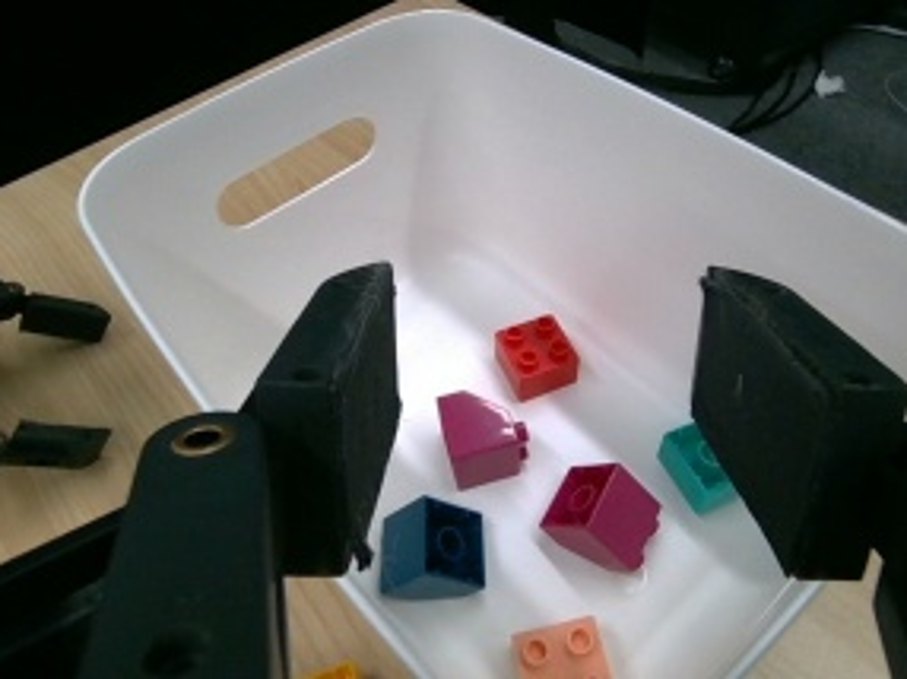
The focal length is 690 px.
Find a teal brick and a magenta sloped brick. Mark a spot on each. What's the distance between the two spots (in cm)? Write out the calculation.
Teal brick: at (692, 471), depth: about 28.6 cm
Magenta sloped brick: at (483, 439), depth: about 29.0 cm
Offset in the image plane: about 8.8 cm
Depth offset = 29.0 - 28.6 = 0.4 cm
Straight-line distance = sqrt(offset in the image plane^2 + depth offset^2) = sqrt(8.8^2 + 0.4^2) = 8.8 cm
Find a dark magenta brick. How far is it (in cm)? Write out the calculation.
Pixel: (600, 515)
Opposite edges: (560, 490), (650, 535)
Size in the image = sqrt((650 - 560)^2 + (535 - 490)^2) = 101 px
Physical size: about 4.1 cm
Depth = focal length * physical size / size in the image = 690 * 4.1 / 101 = 28.0 cm
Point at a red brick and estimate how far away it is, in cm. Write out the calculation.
Pixel: (537, 356)
Opposite edges: (501, 369), (573, 342)
Size in the image = sqrt((573 - 501)^2 + (369 - 342)^2) = 77 px
Physical size: about 3.7 cm
Depth = focal length * physical size / size in the image = 690 * 3.7 / 77 = 33.2 cm
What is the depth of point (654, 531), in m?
0.285
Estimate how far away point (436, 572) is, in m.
0.264
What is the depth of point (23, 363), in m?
0.383
